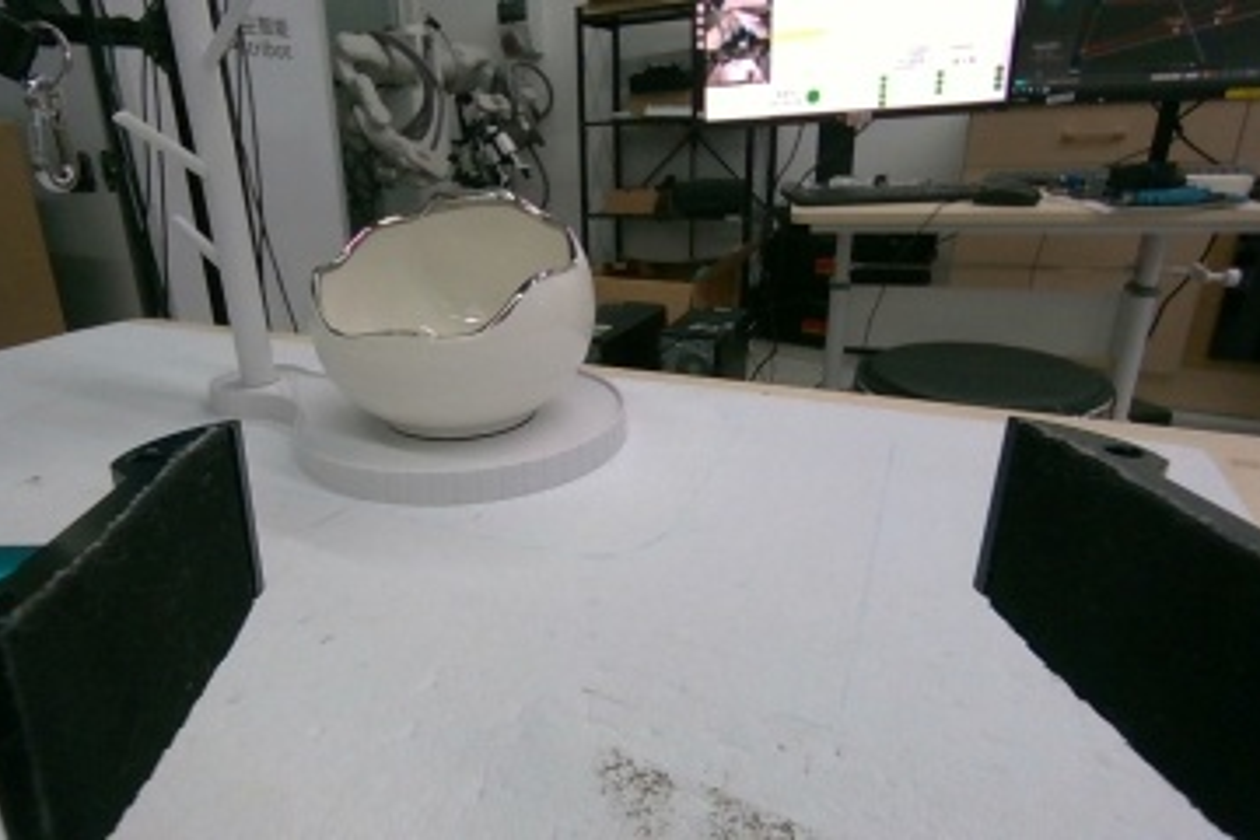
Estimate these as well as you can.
I need the bowl at pixel (x=456, y=306) at the silver carabiner clasp at pixel (x=54, y=155). Do I move it left or right in the picture?

left

Does the bowl at pixel (x=456, y=306) measure less than 32 centimetres in width? True or false?

true

vertically in the picture, does the silver carabiner clasp at pixel (x=54, y=155) go down or up to reach the bowl at pixel (x=456, y=306)?

down

